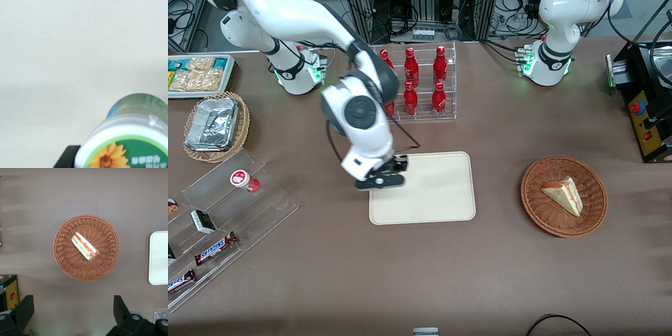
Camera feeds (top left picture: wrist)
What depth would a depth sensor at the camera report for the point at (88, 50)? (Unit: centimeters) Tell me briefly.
That's 35.8 cm.

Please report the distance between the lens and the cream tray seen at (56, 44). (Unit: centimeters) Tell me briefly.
Estimated at 36.5 cm.

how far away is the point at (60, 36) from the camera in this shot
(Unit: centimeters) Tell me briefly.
Maybe 36.2 cm.

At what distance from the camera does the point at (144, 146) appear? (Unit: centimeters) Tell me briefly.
Around 13.2 cm.

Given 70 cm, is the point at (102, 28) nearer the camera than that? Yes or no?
Yes.

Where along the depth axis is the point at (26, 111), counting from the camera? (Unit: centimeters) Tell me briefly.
I'd say 39.2 cm.

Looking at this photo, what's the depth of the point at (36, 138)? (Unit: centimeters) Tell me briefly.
The depth is 39.8 cm.

